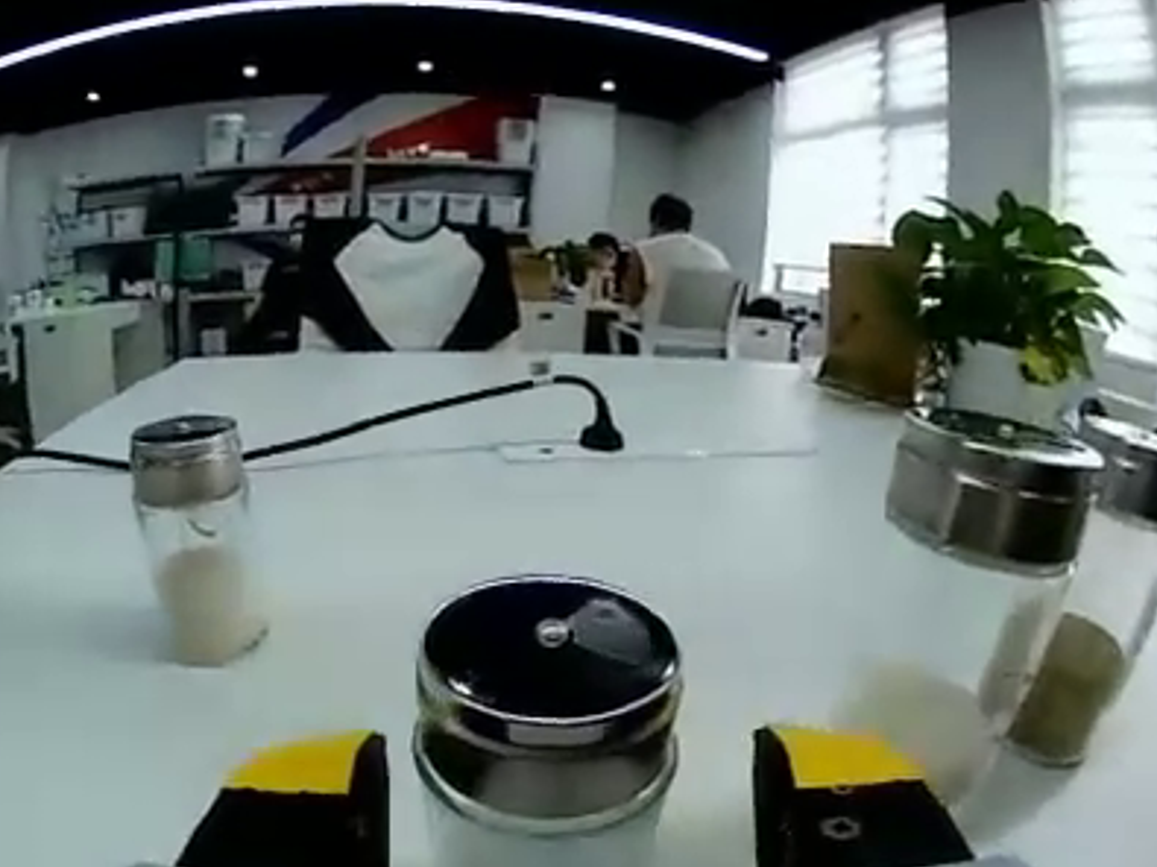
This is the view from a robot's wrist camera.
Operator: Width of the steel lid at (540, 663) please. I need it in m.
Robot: 0.039 m
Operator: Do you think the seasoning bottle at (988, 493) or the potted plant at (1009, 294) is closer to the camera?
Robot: the seasoning bottle
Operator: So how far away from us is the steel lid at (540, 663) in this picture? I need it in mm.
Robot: 89 mm
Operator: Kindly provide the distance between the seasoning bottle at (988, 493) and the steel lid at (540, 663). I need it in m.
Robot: 0.092 m
